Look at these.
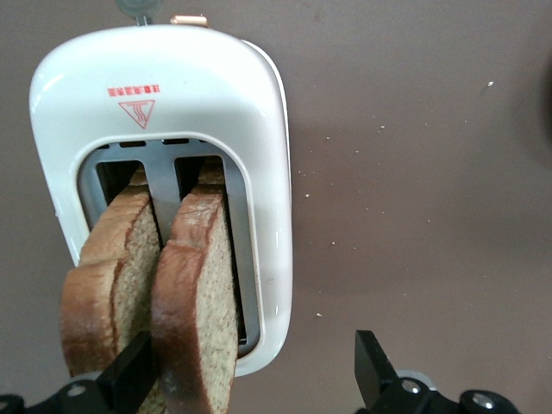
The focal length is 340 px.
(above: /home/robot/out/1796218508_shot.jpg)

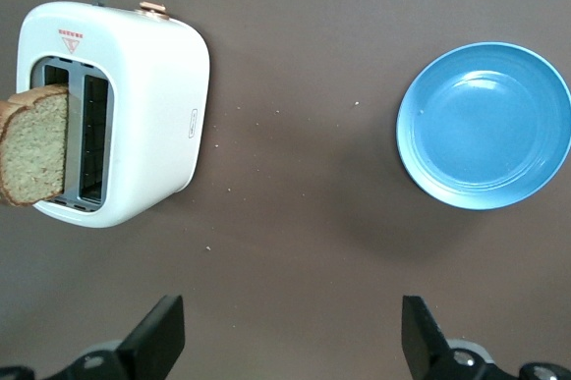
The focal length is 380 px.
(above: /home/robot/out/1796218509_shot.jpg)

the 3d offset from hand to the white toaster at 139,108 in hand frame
Left by 161mm, up by 94mm, forward by 206mm.
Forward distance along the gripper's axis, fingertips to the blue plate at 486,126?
304mm.
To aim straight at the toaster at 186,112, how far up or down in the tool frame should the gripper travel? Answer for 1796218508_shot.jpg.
Up by 109mm.
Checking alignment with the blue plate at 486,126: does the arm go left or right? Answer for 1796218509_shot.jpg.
Right.
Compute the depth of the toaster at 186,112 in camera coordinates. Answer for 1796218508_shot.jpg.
156mm.
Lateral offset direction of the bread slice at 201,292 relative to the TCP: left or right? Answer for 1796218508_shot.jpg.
Left.
